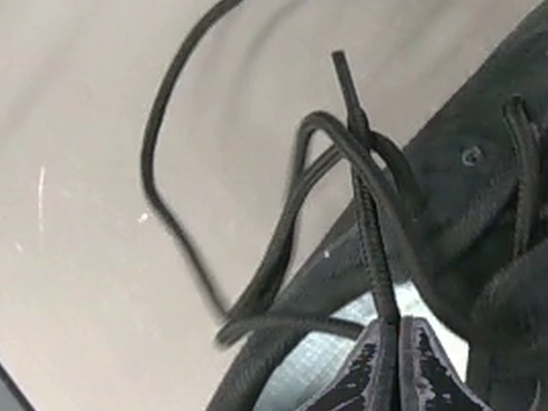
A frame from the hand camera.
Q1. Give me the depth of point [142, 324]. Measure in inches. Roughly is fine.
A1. 13 inches.

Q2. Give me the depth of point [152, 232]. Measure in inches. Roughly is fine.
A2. 13 inches.

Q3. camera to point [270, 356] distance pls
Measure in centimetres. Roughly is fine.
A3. 20 centimetres.

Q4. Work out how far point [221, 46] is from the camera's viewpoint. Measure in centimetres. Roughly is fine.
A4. 30 centimetres.

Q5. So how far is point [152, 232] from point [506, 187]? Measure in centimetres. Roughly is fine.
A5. 19 centimetres.

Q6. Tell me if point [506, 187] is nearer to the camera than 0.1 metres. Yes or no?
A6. No.

